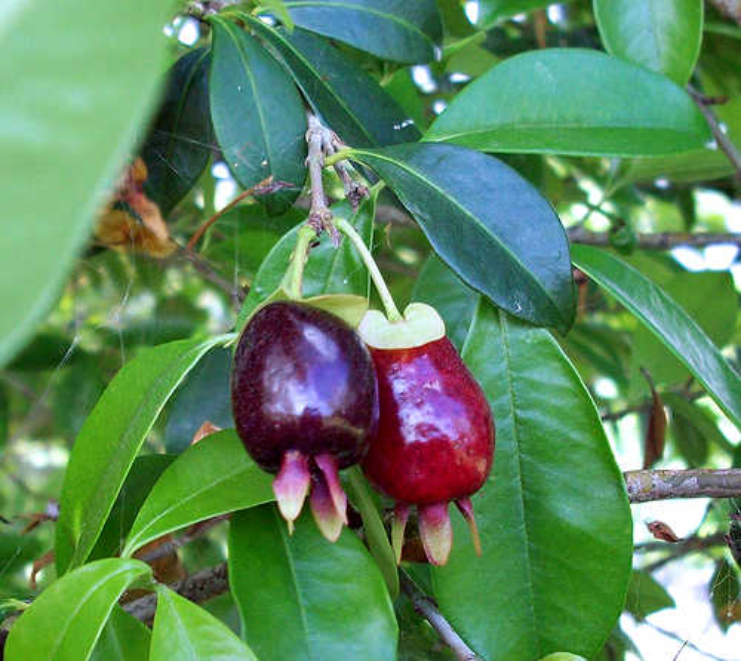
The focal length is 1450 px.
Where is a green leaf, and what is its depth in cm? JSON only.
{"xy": [572, 108], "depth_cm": 27.8}
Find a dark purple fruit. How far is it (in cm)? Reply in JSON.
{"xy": [306, 405], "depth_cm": 18.9}
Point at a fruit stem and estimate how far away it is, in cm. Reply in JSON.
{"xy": [372, 268], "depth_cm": 22.4}
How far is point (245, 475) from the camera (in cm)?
23.0
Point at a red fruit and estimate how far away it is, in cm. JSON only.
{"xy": [429, 434], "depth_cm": 20.4}
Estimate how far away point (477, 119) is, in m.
0.275
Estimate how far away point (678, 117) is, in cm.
28.3
